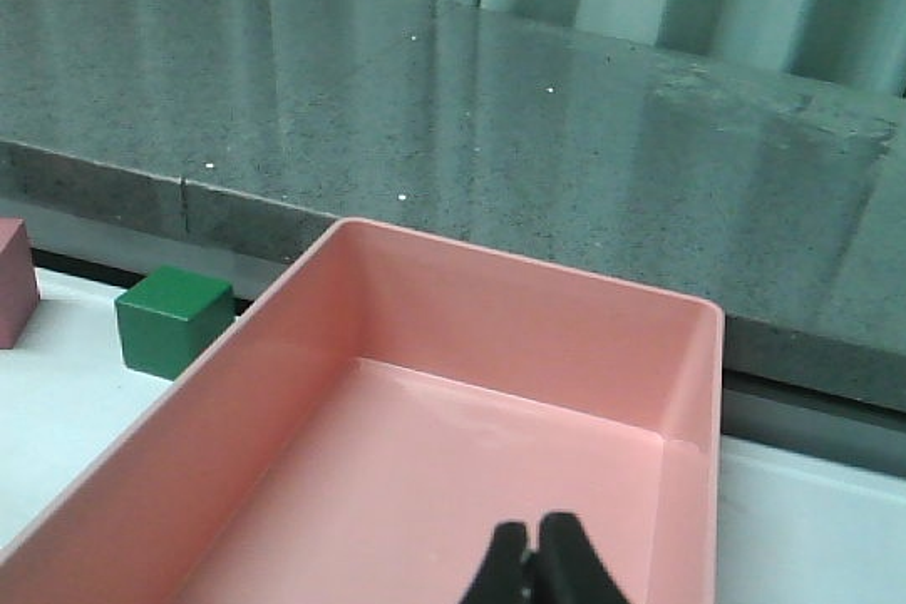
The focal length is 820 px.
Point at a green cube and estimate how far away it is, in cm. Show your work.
Position in the image: (173, 315)
Endpoints: (124, 361), (207, 278)
Size in the image = sqrt((207 - 124)^2 + (361 - 278)^2) = 117 px
Actual size: about 7.2 cm
Distance = focal length * actual size / size in the image = 820 * 7.2 / 117 = 50.5 cm
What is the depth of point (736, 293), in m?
0.53
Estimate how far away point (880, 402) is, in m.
0.52
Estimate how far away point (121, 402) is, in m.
0.49
